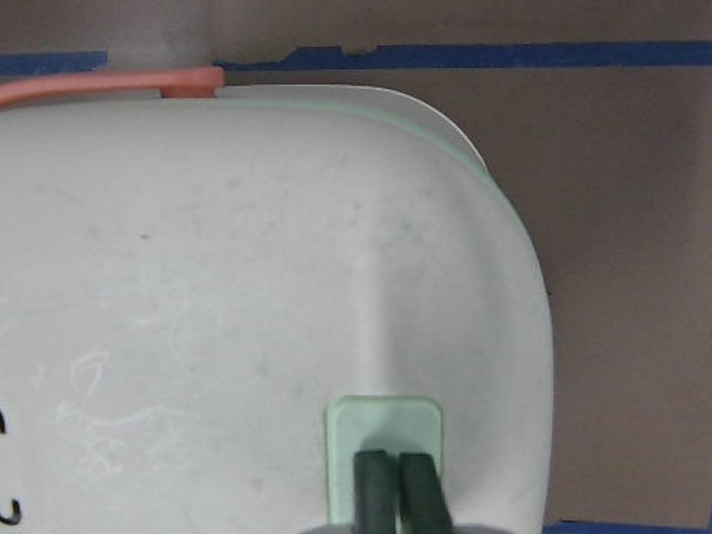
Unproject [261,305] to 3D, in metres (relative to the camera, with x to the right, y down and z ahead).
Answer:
(-0.020, 0.008, 0.150)

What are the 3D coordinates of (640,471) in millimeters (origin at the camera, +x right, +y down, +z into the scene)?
(142, 102, 353)

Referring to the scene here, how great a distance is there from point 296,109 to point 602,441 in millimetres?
266

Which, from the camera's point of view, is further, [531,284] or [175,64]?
[175,64]

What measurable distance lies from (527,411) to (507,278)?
3.1cm

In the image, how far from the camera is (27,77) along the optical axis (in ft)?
1.078

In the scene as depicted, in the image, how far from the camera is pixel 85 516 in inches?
6.71

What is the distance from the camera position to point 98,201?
0.151 metres

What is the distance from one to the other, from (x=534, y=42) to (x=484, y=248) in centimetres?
18.0

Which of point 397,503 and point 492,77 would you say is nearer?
point 397,503

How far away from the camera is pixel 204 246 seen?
0.150m

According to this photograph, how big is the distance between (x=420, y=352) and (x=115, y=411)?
72mm

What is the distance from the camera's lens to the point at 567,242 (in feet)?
1.055

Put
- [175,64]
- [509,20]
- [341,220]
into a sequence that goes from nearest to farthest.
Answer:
1. [341,220]
2. [509,20]
3. [175,64]

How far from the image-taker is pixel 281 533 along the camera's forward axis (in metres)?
0.166

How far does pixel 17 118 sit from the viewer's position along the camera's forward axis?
0.163 meters

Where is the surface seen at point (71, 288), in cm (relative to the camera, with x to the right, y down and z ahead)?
(-6.4, 0.5, 15.5)

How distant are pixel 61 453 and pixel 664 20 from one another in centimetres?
27.5

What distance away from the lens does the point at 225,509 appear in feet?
0.543

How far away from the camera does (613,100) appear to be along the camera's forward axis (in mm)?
300

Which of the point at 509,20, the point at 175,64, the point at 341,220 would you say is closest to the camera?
the point at 341,220

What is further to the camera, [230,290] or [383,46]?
[383,46]

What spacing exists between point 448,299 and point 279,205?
41 millimetres
